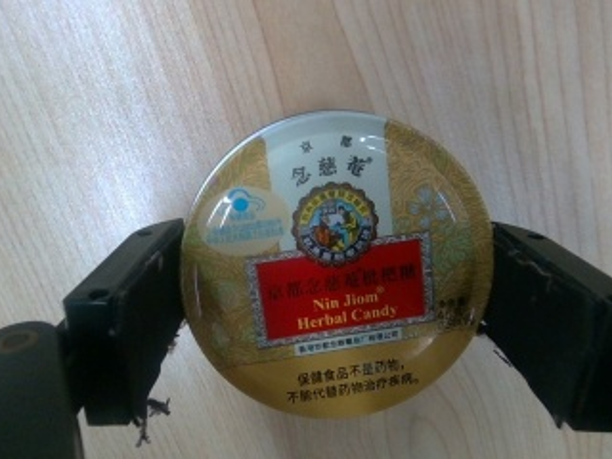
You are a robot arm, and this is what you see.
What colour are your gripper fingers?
My gripper fingers are black.

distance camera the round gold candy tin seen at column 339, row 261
roughly 3.2 inches

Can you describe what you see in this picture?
A round tin of Nin Jiom Herbal Candy sits between my black gripper fingers above a light wood-grain surface.

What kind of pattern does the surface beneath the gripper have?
It has a pale wood-grain pattern.

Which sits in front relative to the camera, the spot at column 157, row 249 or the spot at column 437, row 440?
the spot at column 157, row 249

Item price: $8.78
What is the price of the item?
$8.78

